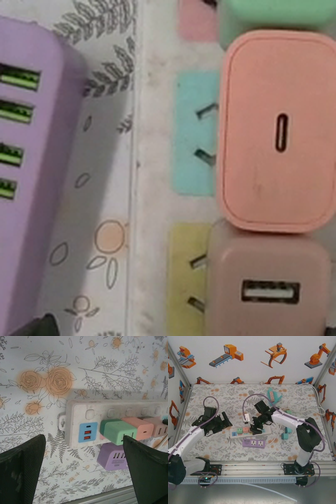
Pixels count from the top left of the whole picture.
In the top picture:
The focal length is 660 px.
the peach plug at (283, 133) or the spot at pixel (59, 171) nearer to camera the peach plug at (283, 133)
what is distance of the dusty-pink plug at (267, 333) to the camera roughly 13.9 cm
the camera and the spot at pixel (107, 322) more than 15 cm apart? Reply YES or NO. YES
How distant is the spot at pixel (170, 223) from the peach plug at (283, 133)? roughly 5.5 cm
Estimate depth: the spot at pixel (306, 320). roughly 13.9 cm
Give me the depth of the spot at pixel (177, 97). roughly 18.5 cm
